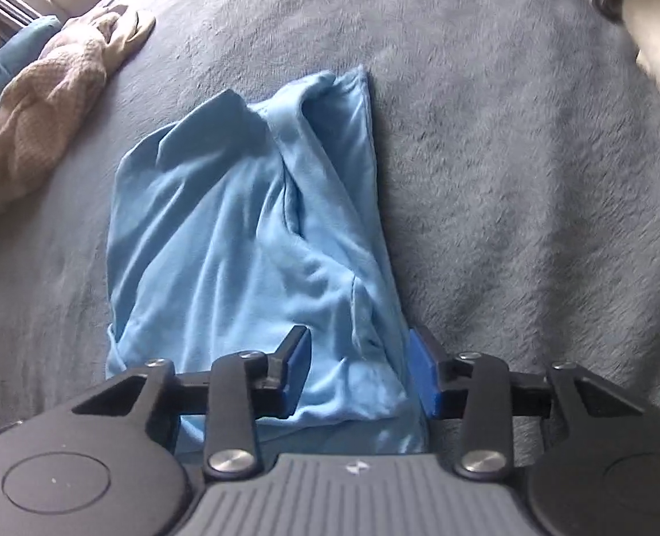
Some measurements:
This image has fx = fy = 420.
The beige cloth at pixel x=52, y=110 appears at a camera distance of 54.6 cm.
From the lens, the point at x=228, y=105 is about 31.1 cm away.
Of the two, the point at x=569, y=180 and the point at x=278, y=271, the one nearest the camera is the point at x=569, y=180.
Along the camera's viewing axis, the point at x=222, y=320 is 28.0 cm out.
